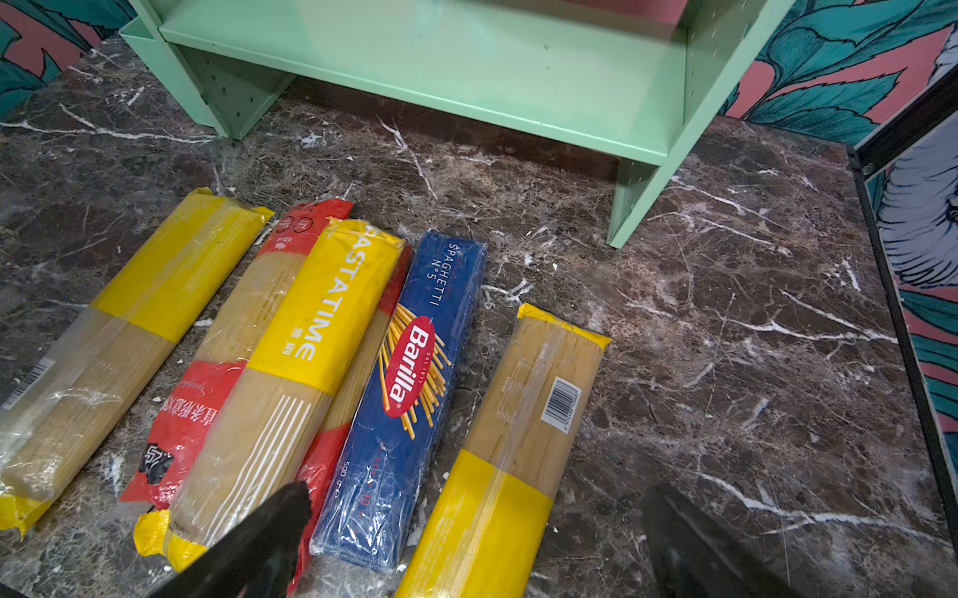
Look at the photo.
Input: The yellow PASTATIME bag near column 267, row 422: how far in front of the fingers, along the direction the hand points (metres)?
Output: 0.114 m
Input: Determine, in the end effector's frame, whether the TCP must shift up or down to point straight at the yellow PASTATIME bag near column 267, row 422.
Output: down
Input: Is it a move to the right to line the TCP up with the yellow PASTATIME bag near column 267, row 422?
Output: nope
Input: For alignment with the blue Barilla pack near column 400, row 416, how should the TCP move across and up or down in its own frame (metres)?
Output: left by 0.054 m, down by 0.098 m
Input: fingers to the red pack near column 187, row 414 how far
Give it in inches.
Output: 10.7 in
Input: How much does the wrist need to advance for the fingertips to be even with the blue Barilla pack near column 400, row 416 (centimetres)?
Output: 13.4 cm
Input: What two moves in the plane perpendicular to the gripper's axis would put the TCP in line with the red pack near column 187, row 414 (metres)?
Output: left by 0.216 m, down by 0.094 m
